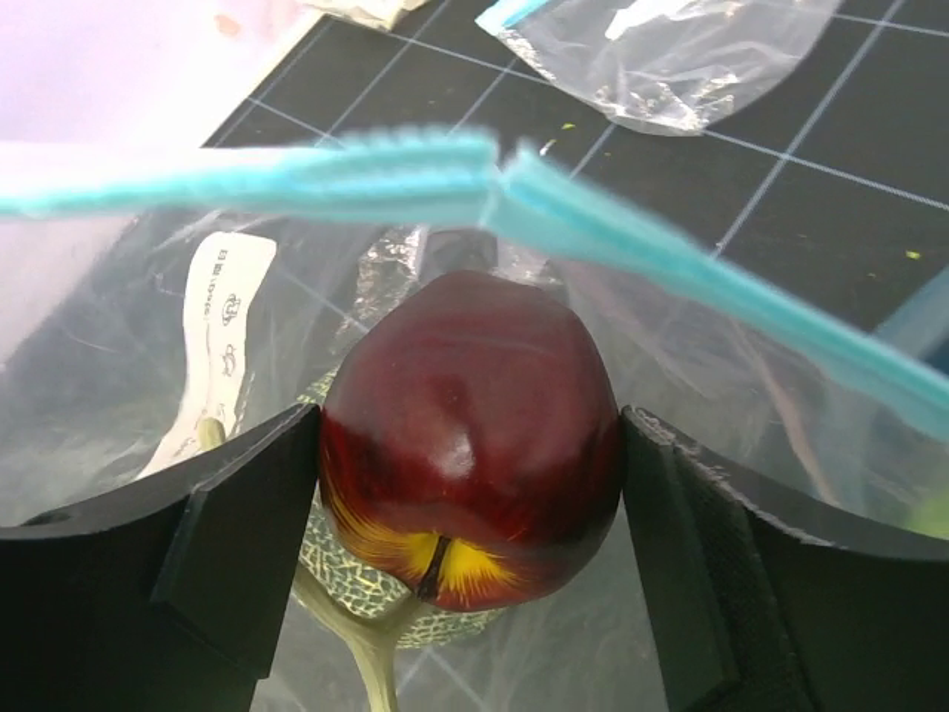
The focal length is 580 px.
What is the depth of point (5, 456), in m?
0.425
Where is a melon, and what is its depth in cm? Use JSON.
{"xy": [334, 571], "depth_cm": 18.9}
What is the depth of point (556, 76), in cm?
37.6
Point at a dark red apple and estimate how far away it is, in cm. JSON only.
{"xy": [467, 384], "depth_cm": 11.7}
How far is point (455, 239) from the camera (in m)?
0.368
